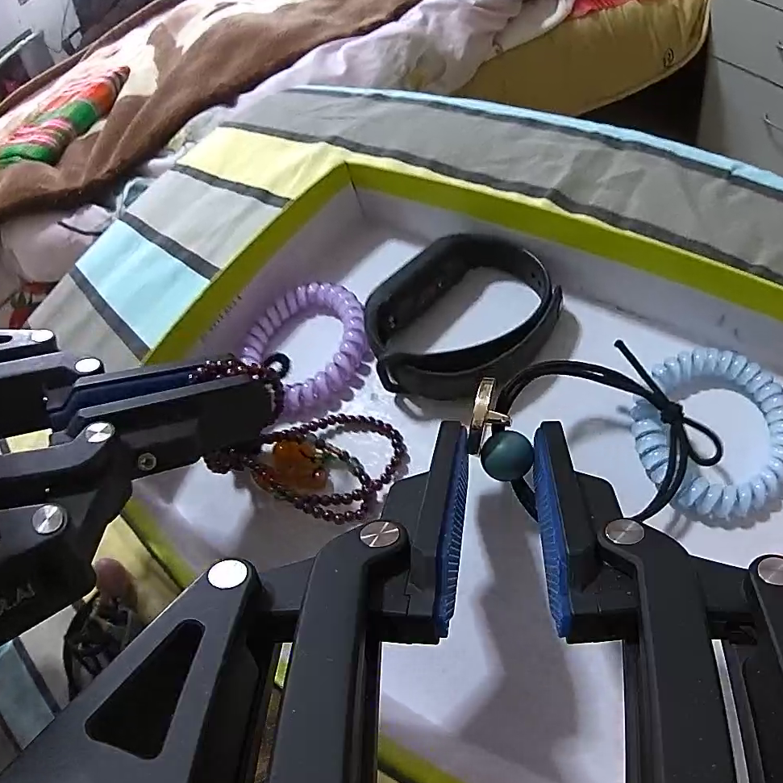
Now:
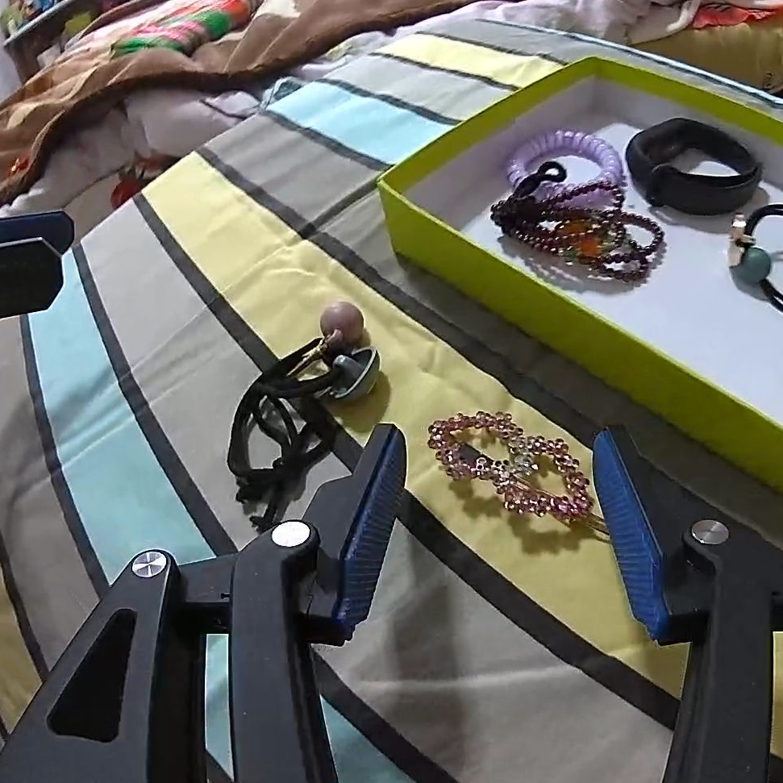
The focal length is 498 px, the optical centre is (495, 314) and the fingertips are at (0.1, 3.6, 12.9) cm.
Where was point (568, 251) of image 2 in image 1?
[281, 490]
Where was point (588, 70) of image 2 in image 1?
[342, 181]
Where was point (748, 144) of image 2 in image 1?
[546, 257]
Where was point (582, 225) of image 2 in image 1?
[298, 451]
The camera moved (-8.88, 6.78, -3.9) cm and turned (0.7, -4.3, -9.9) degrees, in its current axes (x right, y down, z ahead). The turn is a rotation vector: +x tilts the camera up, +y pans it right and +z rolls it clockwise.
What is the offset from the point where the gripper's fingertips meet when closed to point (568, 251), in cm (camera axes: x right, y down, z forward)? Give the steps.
Match in image 1: (281, 490)
Lens distortion: too large to triangulate
Depth ≈ 17.7 cm
Right of the camera = (x − centre x) × depth ÷ focal length = (568 − 495) × 17.7 ÷ 498 = 2.6 cm
Down from the camera = (y − centre y) × depth ÷ focal length = (251 − 314) × 17.7 ÷ 498 = -2.2 cm
From the fingertips = (right, down, depth) − fingertips = (2.6, -2.2, 17.7) − (0.1, 3.6, 12.9) = (2.5, -5.8, 4.8) cm
If I closed now, would that point be between the fingertips? no
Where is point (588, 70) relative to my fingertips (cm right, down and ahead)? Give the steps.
Match in image 1: (342, 181)
Lens distortion: too large to triangulate
Depth ≈ 23.6 cm
Right of the camera ≈ 4.9 cm
Down from the camera ≈ -12.8 cm
From the fingertips = (right, down, depth) − fingertips = (4.9, -12.8, 23.6) − (0.1, 3.6, 12.9) = (4.8, -16.4, 10.7) cm
If I closed now, would that point be between the fingertips? no
